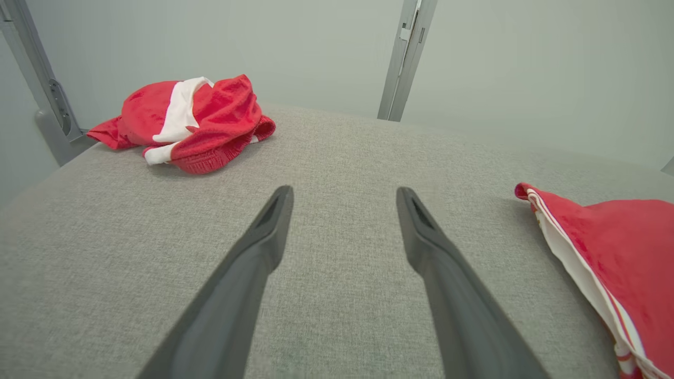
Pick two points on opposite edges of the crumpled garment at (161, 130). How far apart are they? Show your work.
Actual size ≈ 20.8 cm
Opposite edges: (93, 138), (268, 118)
Apparent size = √((268 − 93)² + (138 − 118)²) = 176 px
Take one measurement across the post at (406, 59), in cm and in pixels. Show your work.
Actual size ≈ 7.6 cm
Opposite edges: (390, 55), (418, 62)
Apparent size = √((418 − 390)² + (62 − 55)²) = 29 px
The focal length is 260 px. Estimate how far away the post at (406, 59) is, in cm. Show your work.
Depth = focal length × actual size ÷ apparent size = 260 × 7.6 ÷ 29 = 68.1 cm
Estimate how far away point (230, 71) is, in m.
0.721
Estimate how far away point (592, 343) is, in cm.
17.8
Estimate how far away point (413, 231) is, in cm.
8.2
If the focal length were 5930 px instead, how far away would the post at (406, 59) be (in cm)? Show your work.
Depth = focal length × actual size ÷ apparent size = 5930 × 7.6 ÷ 29 = 1554.1 cm
